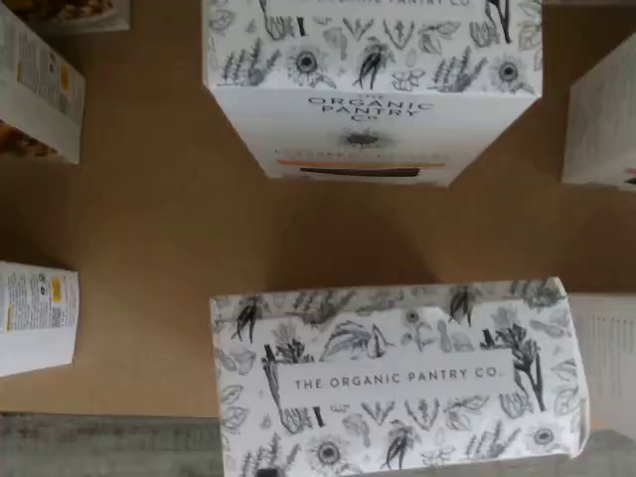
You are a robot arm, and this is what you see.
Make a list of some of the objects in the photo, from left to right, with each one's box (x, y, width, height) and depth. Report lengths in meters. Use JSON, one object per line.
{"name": "white food box", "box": [0, 4, 85, 160], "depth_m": 0.337}
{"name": "white food box", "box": [0, 261, 80, 116], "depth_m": 0.329}
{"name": "white food box", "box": [203, 0, 340, 186], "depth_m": 0.216}
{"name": "white food box", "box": [562, 34, 74, 157], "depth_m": 0.334}

